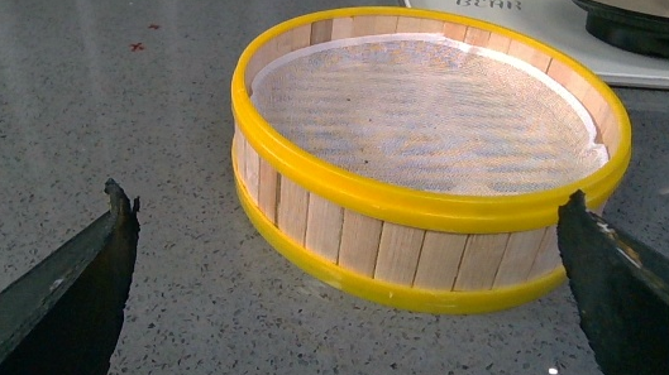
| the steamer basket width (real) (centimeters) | 17.6 |
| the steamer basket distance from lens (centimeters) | 21.6 |
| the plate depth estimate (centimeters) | 47.4 |
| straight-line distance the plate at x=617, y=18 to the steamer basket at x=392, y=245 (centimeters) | 39.6 |
